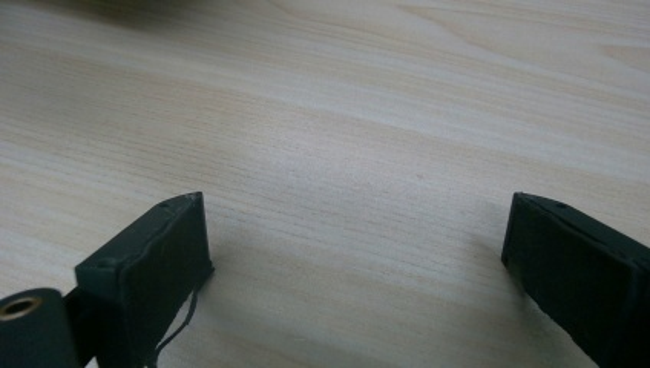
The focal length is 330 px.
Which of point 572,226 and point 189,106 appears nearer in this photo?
point 572,226

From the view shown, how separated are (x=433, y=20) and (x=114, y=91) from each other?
0.462ft

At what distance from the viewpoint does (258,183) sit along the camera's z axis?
0.114 m

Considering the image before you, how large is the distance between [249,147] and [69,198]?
62 mm

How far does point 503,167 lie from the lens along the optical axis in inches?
4.57

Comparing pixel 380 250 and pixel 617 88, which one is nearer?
pixel 380 250

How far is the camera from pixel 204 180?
4.49 inches

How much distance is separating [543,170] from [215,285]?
115 mm

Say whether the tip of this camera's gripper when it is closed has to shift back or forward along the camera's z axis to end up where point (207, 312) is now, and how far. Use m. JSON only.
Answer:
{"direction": "back", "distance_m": 0.018}

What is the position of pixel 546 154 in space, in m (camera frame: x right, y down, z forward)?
(0.080, -0.011, 0.119)

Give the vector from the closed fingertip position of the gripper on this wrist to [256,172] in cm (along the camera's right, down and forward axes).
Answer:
(-3.2, -1.0, 0.3)

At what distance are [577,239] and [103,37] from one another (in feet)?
0.612

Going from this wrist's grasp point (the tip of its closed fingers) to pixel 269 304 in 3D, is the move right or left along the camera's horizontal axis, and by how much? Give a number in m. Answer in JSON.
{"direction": "left", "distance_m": 0.025}

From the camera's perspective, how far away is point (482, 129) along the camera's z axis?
124 millimetres

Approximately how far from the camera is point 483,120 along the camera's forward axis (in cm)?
12.6

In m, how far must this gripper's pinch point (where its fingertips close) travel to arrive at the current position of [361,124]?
0.032

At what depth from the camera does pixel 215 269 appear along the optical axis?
10.0 centimetres

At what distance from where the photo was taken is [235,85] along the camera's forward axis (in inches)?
5.29

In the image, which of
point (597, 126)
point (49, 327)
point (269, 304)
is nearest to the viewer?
point (49, 327)

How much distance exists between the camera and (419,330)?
9.2 cm

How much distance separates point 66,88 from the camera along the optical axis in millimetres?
134

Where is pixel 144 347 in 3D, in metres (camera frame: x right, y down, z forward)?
(-0.033, 0.030, 0.060)

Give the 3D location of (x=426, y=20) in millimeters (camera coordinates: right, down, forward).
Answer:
(47, -75, 152)

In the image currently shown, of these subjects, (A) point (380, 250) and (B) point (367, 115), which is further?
(B) point (367, 115)

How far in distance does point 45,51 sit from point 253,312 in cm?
14.7

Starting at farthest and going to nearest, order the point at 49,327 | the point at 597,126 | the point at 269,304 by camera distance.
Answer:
the point at 597,126 > the point at 269,304 > the point at 49,327

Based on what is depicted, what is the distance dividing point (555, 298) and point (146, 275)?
8.4cm
